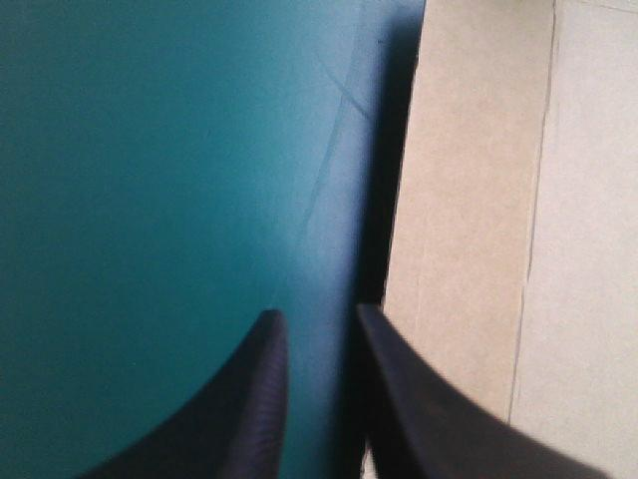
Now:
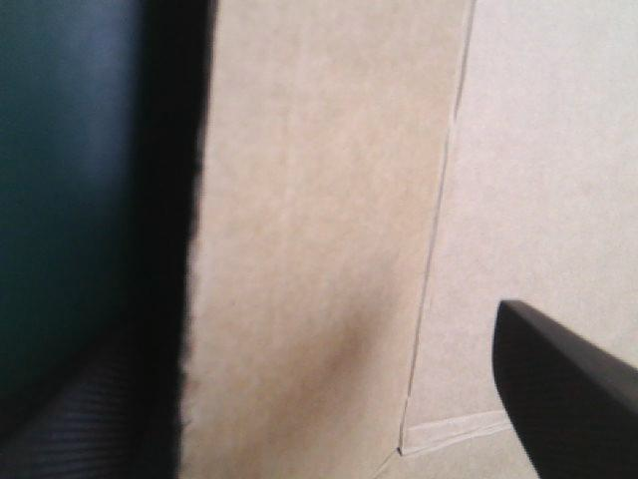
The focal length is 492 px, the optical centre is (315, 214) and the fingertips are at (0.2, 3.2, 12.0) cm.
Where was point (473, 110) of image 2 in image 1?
[540, 278]
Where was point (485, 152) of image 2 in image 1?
[552, 303]
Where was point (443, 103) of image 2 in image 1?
[515, 273]
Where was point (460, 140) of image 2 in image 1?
[532, 294]
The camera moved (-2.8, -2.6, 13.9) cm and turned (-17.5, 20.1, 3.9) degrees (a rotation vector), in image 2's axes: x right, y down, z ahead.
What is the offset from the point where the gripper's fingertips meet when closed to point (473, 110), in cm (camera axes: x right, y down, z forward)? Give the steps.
Match in image 1: (540, 278)
Lens distortion: small
With the camera's turn undone = (540, 278) rotated by (17.5, -20.1, -3.9) degrees = (352, 117)
Disparity in x = 352 - 473 = -121 px
Pixels from centre = 352 - 315 = 37 px
Depth = (focal length × move right - pixels from centre × move ahead) / disparity = (492 × (-2.8) - 37 × 13.9) / (-121) = (-1377.6 - 514.3) / (-121) = -1891.9 / (-121) = 15.6 cm
Right of the camera = (x - centre x) × depth / focal length = (473 - 315) × 15.6 / 492 = 5.0 cm
Down from the camera = (y - centre y) × depth / focal length = (110 - 214) × 15.6 / 492 = -3.3 cm
From the fingertips = (right, down, depth) - fingertips = (5.0, -3.3, 15.6) - (0.2, 3.2, 12.0) = (4.8, -6.5, 3.6) cm
Between the fingers? no
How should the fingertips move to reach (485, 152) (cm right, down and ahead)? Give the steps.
Match in image 1: (552, 303)
Lens distortion: small
With the camera's turn undone = (552, 303) rotated by (17.5, -20.1, -3.9) degrees = (362, 140)
Disparity in x = 362 - 485 = -123 px
Pixels from centre = 362 - 315 = 47 px
Depth = (focal length × move right - pixels from centre × move ahead) / disparity = (492 × (-2.8) - 47 × 13.9) / (-123) = (-1377.6 - 653.3) / (-123) = -2030.9 / (-123) = 16.5 cm
Right of the camera = (x - centre x) × depth / focal length = (485 - 315) × 16.5 / 492 = 5.7 cm
Down from the camera = (y - centre y) × depth / focal length = (152 - 214) × 16.5 / 492 = -2.1 cm
From the fingertips = (right, down, depth) - fingertips = (5.7, -2.1, 16.5) - (0.2, 3.2, 12.0) = (5.5, -5.3, 4.5) cm
Between the fingers? no
